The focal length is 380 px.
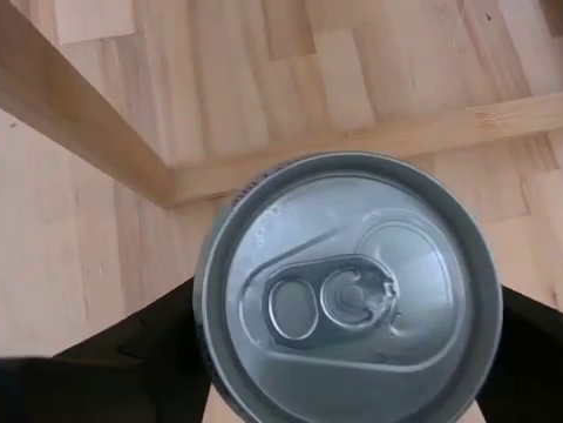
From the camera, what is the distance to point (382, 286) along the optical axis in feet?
0.245

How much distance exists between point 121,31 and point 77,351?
0.648 ft

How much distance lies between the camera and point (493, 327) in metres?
0.071

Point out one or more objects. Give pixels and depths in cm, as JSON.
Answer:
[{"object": "silver-topped can", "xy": [348, 288], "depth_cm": 7.5}]

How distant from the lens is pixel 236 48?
209 mm

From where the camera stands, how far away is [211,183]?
0.190 m

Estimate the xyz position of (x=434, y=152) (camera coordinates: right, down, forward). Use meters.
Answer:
(0.080, -0.031, 0.194)

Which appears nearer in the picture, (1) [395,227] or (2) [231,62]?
(1) [395,227]

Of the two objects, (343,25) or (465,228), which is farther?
(343,25)

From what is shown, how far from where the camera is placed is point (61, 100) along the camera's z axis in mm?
97

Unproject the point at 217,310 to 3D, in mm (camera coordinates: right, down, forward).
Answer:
(-12, 19, 75)

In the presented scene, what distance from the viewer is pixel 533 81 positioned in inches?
7.95

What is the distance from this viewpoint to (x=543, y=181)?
0.192 meters

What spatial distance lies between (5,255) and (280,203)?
17.1 cm

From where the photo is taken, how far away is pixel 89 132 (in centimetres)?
11.3

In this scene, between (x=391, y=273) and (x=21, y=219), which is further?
(x=21, y=219)

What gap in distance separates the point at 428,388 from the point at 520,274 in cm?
14.7

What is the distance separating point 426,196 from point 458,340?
2.9 centimetres
